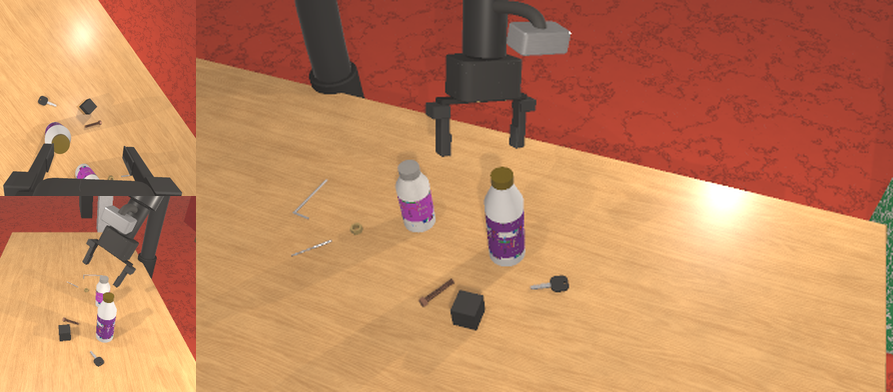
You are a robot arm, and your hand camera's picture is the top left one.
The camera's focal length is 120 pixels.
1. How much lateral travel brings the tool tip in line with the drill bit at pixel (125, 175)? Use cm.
right 13.1 centimeters
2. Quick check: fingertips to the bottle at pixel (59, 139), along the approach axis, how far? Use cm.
~4.6 centimeters
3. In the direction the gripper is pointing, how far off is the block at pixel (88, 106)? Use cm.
~20.6 centimeters
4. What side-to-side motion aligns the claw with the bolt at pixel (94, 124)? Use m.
right 0.028 meters
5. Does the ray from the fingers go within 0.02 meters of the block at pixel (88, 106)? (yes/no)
yes
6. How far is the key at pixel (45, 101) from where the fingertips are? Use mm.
~237 millimeters
